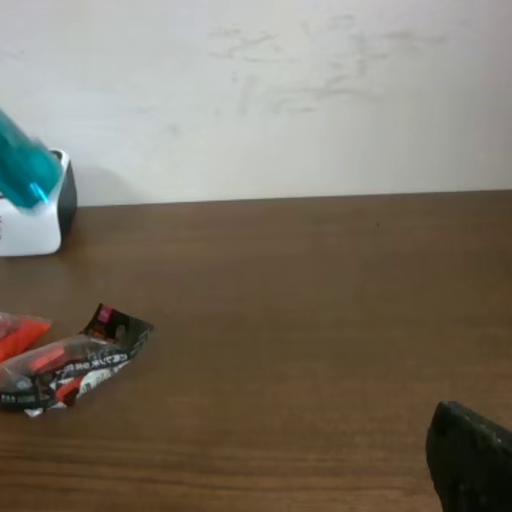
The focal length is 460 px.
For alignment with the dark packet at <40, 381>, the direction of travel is left.
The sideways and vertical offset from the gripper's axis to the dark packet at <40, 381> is 11 cm left and 14 cm down.
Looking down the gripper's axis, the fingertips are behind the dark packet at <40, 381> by 17 cm.
